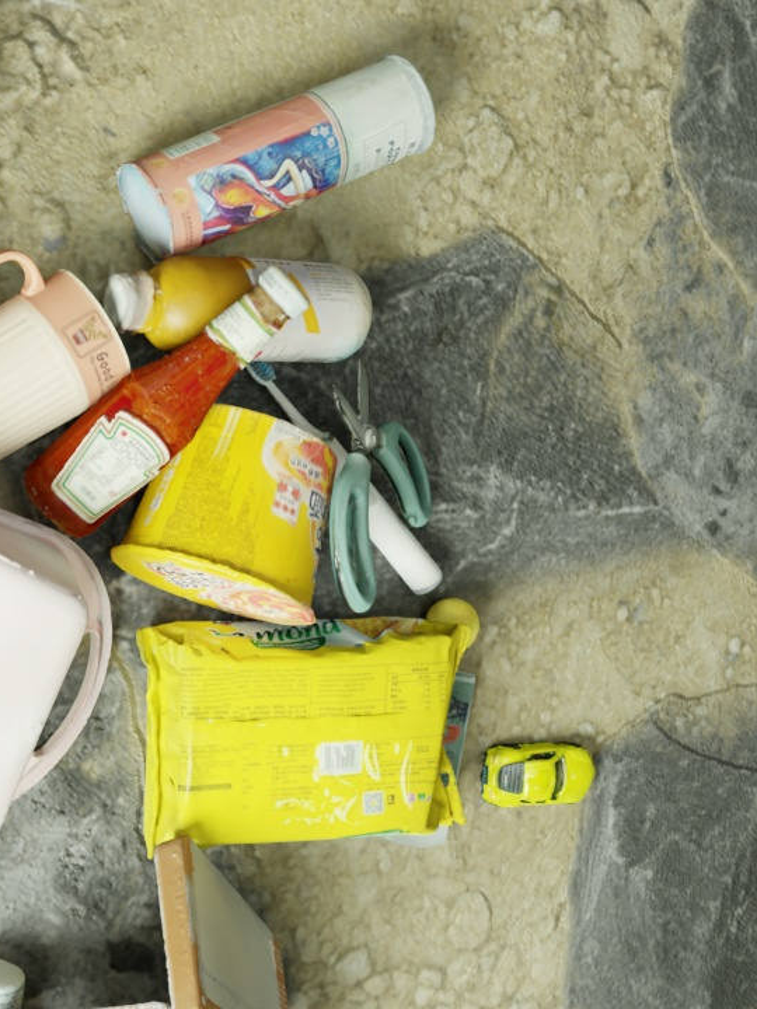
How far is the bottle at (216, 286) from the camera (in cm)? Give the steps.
Edges: (105, 299), (372, 318)
Physical size parallel to the image plane ≈ 17.6 cm
Size in pixels = √((372 - 105)² + (318 - 299)²) = 268 px
Focal length ≈ 1290 px
Depth = focal length × physical size / size in pixels = 1290 × 17.6 / 268 = 84.7 cm
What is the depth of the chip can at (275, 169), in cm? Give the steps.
Edges: (130, 217), (430, 97)
Physical size parallel to the image plane ≈ 21.7 cm
Size in pixels = √((430 - 130)² + (217 - 97)²) = 323 px
Depth = focal length × physical size / size in pixels = 1290 × 21.7 / 323 = 86.7 cm
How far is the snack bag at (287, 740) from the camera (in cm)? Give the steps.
Edges: (141, 659), (476, 633)
Physical size parallel to the image plane ≈ 23.2 cm
Size in pixels = √((476 - 141)² + (659 - 633)²) = 336 px
Depth = focal length × physical size / size in pixels = 1290 × 23.2 / 336 = 89.1 cm
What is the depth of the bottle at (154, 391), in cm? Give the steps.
Edges: (45, 515), (292, 279)
Physical size parallel to the image plane ≈ 20.9 cm
Size in pixels = √((292 - 45)² + (515 - 279)²) = 342 px
Depth = focal length × physical size / size in pixels = 1290 × 20.9 / 342 = 78.8 cm
